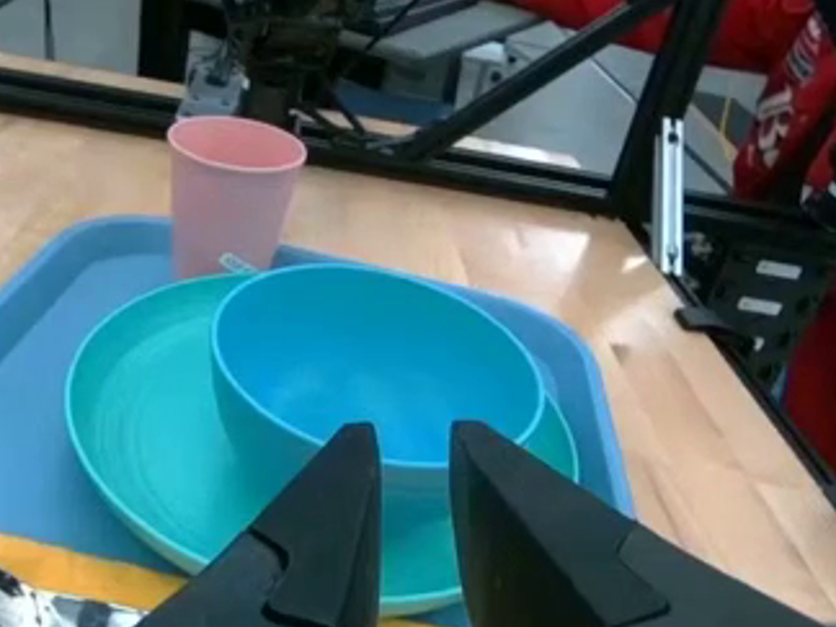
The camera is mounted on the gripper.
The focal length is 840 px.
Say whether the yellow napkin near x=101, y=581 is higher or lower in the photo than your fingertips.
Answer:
In the photo, the yellow napkin near x=101, y=581 appears lower than the fingertips.
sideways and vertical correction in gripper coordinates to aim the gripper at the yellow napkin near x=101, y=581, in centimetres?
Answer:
It's 10.3 cm left and 16.7 cm down.
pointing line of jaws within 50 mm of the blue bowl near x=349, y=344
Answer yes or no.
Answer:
No
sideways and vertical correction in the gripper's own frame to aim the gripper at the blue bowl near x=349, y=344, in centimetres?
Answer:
Shift 0.1 cm left and 11.7 cm down.
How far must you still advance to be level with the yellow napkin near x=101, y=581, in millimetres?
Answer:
That'd be 183 mm.
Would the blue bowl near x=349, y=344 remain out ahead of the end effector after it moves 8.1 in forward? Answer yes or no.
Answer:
Yes
